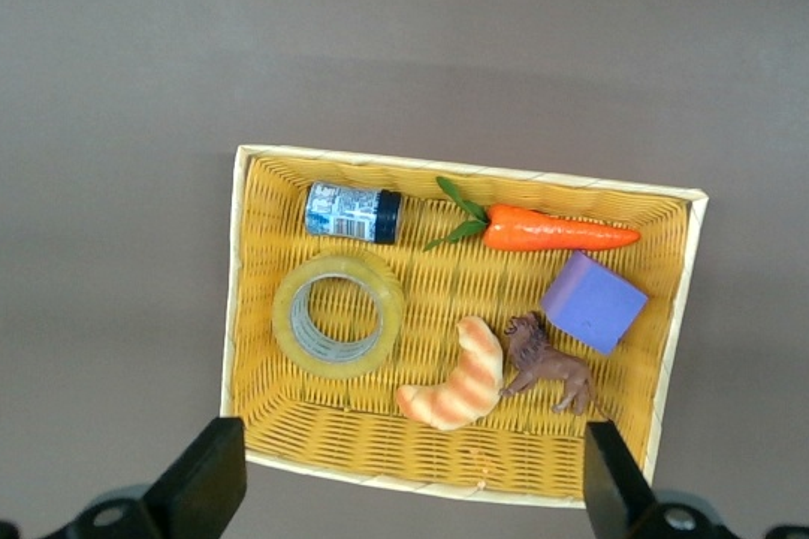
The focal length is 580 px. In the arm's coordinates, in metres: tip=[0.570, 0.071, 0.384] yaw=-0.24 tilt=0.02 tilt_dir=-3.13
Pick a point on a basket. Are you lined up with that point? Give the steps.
Basket: pixel (470, 172)
Where the gripper would land: (450, 247)
Offset right in the picture ≈ 0.016 m
Offset up in the picture ≈ 0.066 m
Picture right, in the arm's axes = (cos(yaw), sin(yaw)) = (cos(-0.24), sin(-0.24)) = (0.971, -0.238)
Picture up, in the arm's axes = (-sin(yaw), cos(yaw)) = (0.238, 0.971)
Move = offset right × picture right + offset up × picture up = 0.016 × (0.971, -0.238) + 0.066 × (0.238, 0.971) = (0.031, 0.060) m
Goal = tip + move = (0.570, 0.071) + (0.031, 0.060) = (0.601, 0.131) m
Length of the move = √(0.031² + 0.060²) = 0.068 m
Lined up (within 0.02 m)? 0.068 ≥ 0.02, so no
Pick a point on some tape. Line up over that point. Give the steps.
Tape: pixel (293, 313)
Where the gripper would land: (450, 247)
Offset right in the picture ≈ -0.127 m
Offset up in the picture ≈ -0.049 m
Picture right, in the arm's axes = (cos(yaw), sin(yaw)) = (cos(-0.24), sin(-0.24)) = (0.971, -0.238)
Picture up, in the arm's axes = (-sin(yaw), cos(yaw)) = (0.238, 0.971)
Move = offset right × picture right + offset up × picture up = -0.127 × (0.971, -0.238) + (-0.049) × (0.238, 0.971) = (-0.135, -0.017) m
Goal = tip + move = (0.570, 0.071) + (-0.135, -0.017) = (0.435, 0.054) m
Length of the move = √((-0.135)² + (-0.017)²) = 0.136 m
Lined up before moving (within 0.02 m)? 0.136 ≥ 0.02, so no
